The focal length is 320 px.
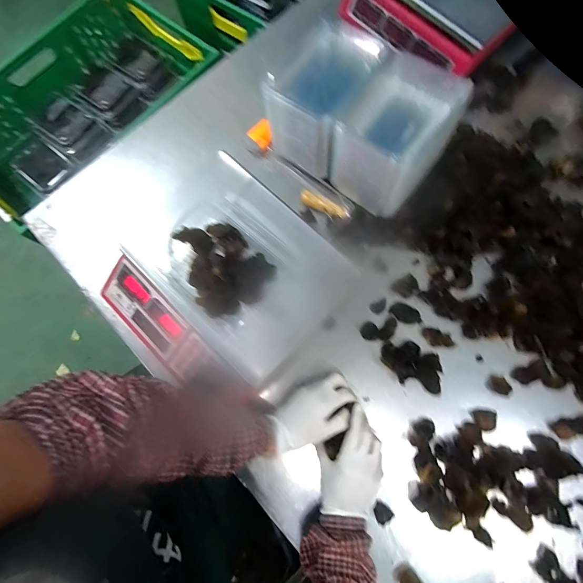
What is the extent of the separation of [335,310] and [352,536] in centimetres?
30.8

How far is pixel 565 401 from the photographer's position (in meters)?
0.505

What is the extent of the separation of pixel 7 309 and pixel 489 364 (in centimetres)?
178.7

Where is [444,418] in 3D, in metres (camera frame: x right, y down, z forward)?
(0.239, 0.197, 0.495)

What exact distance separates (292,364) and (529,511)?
399 mm

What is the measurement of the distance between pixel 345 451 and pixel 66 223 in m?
0.651

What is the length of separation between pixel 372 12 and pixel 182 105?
1.399 ft

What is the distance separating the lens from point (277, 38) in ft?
2.278

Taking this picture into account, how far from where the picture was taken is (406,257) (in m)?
0.554

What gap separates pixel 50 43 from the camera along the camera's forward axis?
0.775m

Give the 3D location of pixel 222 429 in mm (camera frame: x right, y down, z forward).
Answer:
(-83, 165, 381)

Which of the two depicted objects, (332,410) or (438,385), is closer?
(332,410)

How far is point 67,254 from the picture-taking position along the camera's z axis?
604 millimetres

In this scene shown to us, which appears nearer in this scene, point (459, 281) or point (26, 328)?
point (459, 281)

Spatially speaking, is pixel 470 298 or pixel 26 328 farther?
pixel 26 328

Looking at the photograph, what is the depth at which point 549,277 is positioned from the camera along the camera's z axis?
52.9cm

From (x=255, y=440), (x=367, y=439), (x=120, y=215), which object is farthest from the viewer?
(x=120, y=215)

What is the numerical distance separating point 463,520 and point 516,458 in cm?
12.1

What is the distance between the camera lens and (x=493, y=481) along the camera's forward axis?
0.460 meters

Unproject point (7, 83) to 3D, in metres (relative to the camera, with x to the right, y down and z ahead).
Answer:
(-0.679, -0.495, 0.759)

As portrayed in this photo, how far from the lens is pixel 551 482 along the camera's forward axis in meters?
0.466

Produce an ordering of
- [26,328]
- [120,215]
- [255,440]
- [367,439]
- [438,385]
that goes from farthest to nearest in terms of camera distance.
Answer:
1. [26,328]
2. [120,215]
3. [438,385]
4. [367,439]
5. [255,440]

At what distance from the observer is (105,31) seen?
0.831 metres
